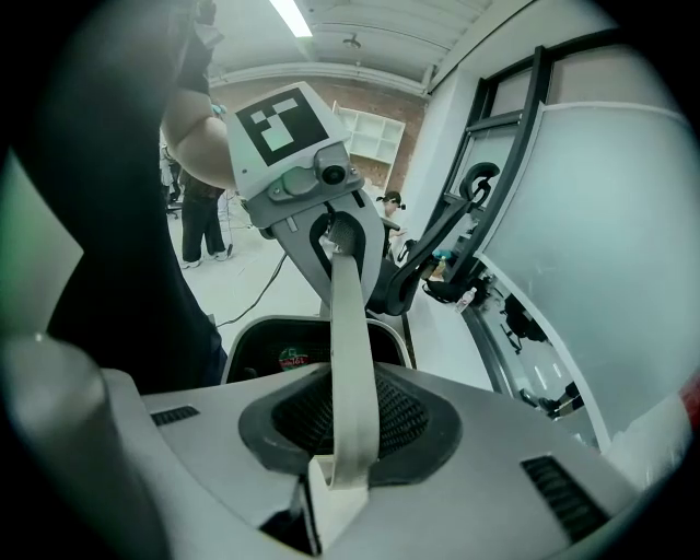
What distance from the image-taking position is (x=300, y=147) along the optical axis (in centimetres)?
10.2

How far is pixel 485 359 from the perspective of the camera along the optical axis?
30.45 inches

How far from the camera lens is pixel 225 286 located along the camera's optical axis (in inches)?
51.05

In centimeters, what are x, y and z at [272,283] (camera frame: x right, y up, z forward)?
(-72.3, -2.9, 143.1)

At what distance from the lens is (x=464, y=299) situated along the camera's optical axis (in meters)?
1.044

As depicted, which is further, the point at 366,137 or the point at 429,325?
the point at 366,137

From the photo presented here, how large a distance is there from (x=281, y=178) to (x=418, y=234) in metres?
2.223

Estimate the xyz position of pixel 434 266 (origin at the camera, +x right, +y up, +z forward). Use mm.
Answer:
(679, 118, 1269)

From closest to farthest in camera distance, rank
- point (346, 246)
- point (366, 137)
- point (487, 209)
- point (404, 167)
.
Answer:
point (346, 246) → point (487, 209) → point (366, 137) → point (404, 167)

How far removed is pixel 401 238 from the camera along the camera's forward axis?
1.990 meters

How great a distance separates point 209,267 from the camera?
1418 mm

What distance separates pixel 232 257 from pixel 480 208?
244.4 cm

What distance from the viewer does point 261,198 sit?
0.388 ft

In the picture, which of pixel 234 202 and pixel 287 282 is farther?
pixel 234 202

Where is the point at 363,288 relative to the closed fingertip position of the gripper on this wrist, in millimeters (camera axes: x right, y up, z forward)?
(18, 46, 40)

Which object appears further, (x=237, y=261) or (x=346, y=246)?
(x=237, y=261)

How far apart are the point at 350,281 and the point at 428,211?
2.165 meters

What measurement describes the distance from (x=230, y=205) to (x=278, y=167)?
11.512 ft

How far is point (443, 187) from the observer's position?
166.5 cm

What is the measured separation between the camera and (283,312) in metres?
1.225

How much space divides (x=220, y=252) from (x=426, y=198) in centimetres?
241.1

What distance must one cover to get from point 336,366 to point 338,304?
0.135ft

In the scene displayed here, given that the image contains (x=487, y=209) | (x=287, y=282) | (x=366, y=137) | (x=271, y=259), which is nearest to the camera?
(x=487, y=209)

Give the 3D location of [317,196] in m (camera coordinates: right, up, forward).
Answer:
(-0.029, 0.072, 0.130)

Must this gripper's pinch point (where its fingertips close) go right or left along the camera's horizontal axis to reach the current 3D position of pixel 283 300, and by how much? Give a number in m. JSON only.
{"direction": "left", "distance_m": 0.558}

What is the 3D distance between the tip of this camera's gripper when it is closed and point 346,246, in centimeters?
10.7

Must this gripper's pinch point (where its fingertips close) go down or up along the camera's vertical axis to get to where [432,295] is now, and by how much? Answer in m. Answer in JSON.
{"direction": "down", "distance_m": 0.063}
